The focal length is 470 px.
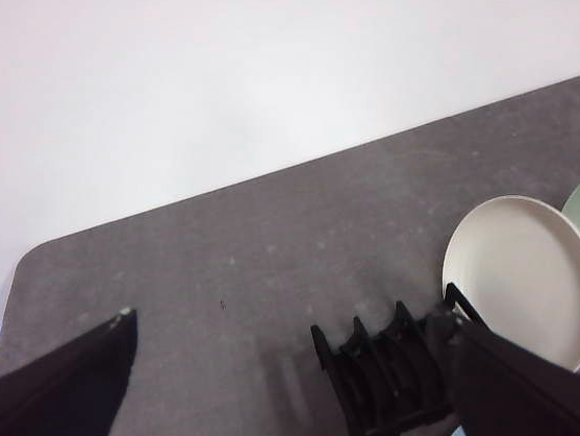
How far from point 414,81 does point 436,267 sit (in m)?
0.375

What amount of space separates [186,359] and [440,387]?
32.6 cm

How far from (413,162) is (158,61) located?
468 mm

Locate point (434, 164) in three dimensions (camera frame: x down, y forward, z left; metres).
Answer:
(-0.095, 0.847, -0.257)

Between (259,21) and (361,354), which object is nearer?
(361,354)

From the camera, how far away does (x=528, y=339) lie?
501 millimetres

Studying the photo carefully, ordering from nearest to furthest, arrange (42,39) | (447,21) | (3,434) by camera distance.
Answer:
(3,434) < (42,39) < (447,21)

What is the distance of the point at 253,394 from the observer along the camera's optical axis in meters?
0.577

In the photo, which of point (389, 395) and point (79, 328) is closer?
point (389, 395)

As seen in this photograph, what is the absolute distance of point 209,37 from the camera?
734mm

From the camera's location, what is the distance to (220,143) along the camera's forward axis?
84.7 cm

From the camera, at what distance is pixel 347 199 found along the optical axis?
2.687 ft

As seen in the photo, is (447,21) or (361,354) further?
(447,21)

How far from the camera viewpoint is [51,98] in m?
0.727

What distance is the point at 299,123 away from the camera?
2.843 feet

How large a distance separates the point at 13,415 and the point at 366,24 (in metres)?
0.804

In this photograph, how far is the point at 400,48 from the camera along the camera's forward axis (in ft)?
2.708

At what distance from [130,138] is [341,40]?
0.387m

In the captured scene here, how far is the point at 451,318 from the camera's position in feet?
0.395

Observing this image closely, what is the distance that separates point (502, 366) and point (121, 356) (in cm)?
8.7

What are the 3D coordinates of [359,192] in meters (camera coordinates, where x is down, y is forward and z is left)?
(-0.045, 0.828, -0.122)

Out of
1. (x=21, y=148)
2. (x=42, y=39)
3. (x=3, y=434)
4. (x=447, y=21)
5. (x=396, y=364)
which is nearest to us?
(x=3, y=434)

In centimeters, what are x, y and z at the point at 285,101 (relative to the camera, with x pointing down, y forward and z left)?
(-20.3, 83.2, 0.7)
